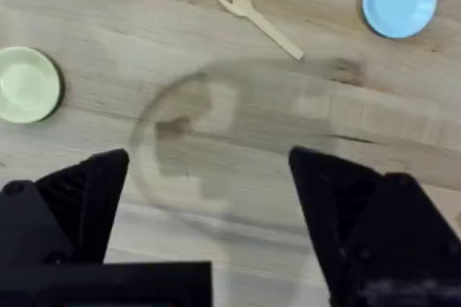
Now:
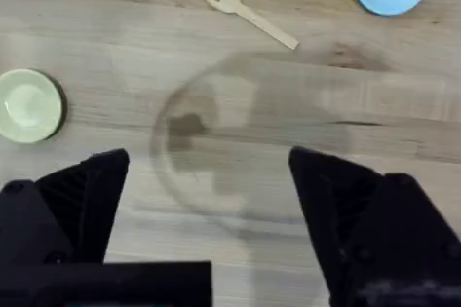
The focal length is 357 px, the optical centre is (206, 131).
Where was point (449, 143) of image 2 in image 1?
[434, 167]
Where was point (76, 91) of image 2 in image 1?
[76, 75]
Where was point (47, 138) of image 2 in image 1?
[40, 121]
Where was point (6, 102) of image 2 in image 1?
[1, 79]
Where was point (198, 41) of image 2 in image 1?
[205, 40]
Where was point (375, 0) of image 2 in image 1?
[382, 22]
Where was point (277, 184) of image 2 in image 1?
[266, 190]
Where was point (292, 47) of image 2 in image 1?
[298, 57]
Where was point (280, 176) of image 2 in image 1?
[270, 183]
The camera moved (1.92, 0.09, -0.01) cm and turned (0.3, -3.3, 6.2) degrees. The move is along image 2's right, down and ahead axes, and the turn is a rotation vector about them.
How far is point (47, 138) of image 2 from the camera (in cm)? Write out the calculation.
Match in image 1: (40, 121)
Lens distortion: small
With the camera's turn undone = (40, 121) rotated by (-0.3, 3.3, -6.2) degrees = (64, 140)
Parallax in x = 64 - 47 = 17 px
Pixels from centre = 64 - 206 = -142 px
Depth = (focal length × move right - pixels from centre × move ahead) / parallax = (357 × 1.92 - (-142) × (-0.01)) / 17 = (685.44 - 1.42) / 17 = 684.02 / 17 = 40.2 cm
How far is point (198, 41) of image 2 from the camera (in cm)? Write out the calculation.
Match in image 1: (205, 40)
Lens distortion: small
With the camera's turn undone = (205, 40) rotated by (-0.3, 3.3, -6.2) degrees = (216, 41)
Parallax in x = 216 - 198 = 18 px
Pixels from centre = 216 - 206 = 10 px
Depth = (focal length × move right - pixels from centre × move ahead) / parallax = (357 × 1.92 - 10 × (-0.01)) / 18 = (685.44 - (-0.1)) / 18 = 685.54 / 18 = 38.1 cm
